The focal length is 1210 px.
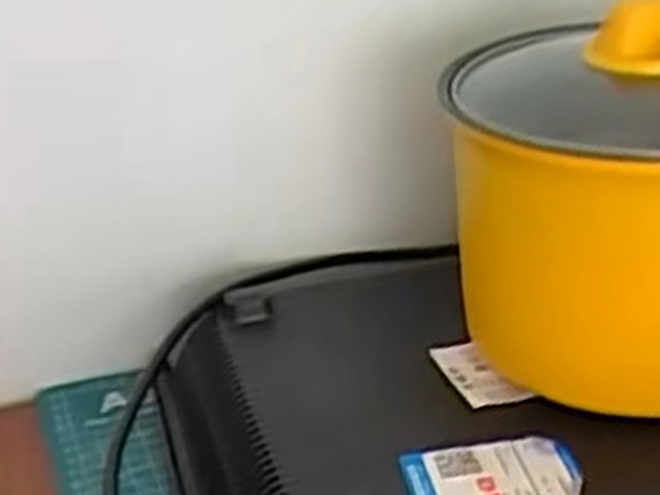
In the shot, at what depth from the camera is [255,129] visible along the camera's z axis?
553 mm

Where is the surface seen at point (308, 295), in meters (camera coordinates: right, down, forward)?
(-0.011, 0.024, 0.607)

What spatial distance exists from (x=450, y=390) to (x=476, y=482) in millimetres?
73

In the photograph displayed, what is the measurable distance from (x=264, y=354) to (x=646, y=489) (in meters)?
0.188

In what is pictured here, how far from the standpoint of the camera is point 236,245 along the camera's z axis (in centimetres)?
62.7

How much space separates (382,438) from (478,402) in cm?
5.2

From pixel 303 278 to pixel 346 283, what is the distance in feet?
0.094

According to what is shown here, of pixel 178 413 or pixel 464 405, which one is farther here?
pixel 178 413

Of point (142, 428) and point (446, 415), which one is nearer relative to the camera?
point (446, 415)

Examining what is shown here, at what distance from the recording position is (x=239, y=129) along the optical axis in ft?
1.837

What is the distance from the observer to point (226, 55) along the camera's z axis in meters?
0.490

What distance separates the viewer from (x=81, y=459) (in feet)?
1.890

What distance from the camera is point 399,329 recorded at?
1.836ft

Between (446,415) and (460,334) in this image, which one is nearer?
(446,415)

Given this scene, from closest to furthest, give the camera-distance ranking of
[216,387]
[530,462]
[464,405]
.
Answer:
[530,462] < [464,405] < [216,387]

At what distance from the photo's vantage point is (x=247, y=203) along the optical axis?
59.8 cm

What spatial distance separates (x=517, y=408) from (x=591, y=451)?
1.81 inches

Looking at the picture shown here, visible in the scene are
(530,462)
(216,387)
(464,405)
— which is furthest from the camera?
(216,387)

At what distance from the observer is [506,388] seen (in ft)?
1.719

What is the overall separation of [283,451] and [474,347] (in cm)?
10.4

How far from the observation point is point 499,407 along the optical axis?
51.3cm

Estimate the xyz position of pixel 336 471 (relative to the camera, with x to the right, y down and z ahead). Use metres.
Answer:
(0.003, 0.090, 0.486)

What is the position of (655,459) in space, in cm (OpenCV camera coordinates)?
(12.9, 8.5, 47.4)
